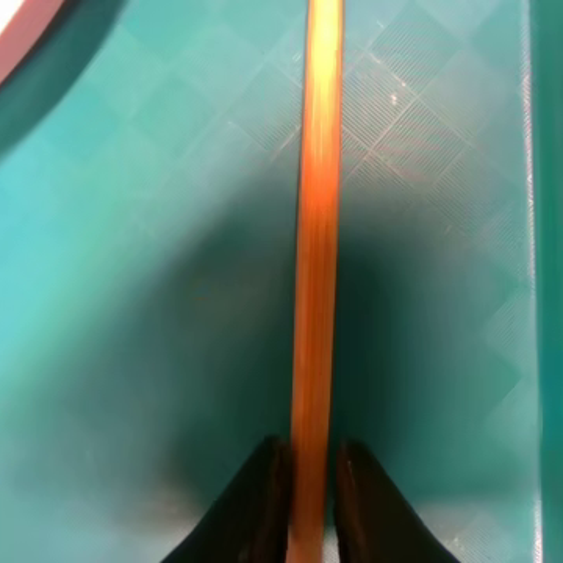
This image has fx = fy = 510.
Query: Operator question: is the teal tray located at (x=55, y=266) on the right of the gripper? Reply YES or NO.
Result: NO
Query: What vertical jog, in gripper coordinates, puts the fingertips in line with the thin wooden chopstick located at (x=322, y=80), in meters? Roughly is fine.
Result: up by 0.07 meters
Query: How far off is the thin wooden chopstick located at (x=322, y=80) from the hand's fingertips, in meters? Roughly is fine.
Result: 0.07 meters
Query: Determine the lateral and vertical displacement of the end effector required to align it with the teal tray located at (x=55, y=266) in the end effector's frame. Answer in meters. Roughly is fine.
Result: left by 0.05 meters, then up by 0.03 meters
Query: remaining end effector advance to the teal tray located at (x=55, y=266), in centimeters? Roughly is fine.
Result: 2 centimeters
